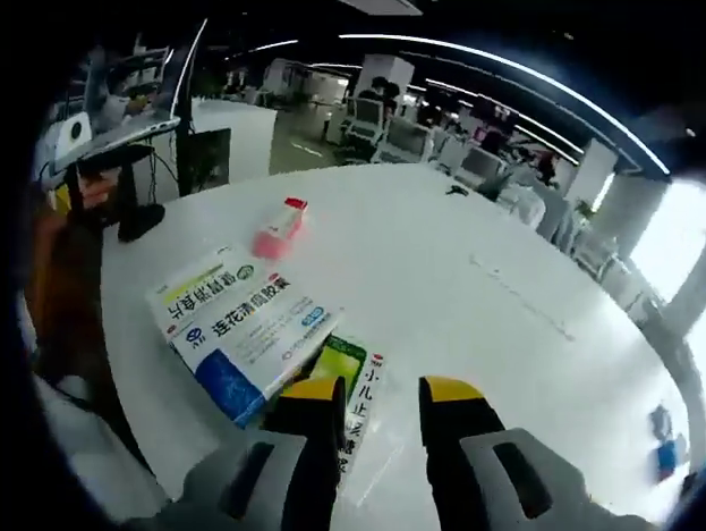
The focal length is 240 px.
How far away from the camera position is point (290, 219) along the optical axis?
354mm

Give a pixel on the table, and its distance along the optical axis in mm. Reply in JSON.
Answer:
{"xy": [492, 278], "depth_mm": 416}

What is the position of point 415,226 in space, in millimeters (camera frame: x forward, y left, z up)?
(493, -131, 83)

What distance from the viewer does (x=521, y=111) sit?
3.418 meters

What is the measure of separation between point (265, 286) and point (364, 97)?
2.989 m

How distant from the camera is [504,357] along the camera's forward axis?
0.269m

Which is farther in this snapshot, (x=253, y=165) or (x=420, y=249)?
(x=253, y=165)

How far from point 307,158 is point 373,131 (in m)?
1.079

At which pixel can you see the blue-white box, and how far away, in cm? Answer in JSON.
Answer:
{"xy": [237, 329], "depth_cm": 16.0}

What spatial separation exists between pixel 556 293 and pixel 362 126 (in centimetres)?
280.3

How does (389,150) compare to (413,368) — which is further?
(389,150)

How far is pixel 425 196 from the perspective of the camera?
2.170 ft

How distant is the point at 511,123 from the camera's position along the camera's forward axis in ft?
7.319

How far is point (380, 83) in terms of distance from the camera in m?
2.531

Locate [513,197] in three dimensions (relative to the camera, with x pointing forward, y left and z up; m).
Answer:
(1.047, -0.851, 0.373)

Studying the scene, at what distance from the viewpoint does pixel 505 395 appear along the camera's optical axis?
222 mm

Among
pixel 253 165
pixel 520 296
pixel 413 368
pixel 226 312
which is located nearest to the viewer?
pixel 226 312

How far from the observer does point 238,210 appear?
386 mm

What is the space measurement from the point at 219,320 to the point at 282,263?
159mm
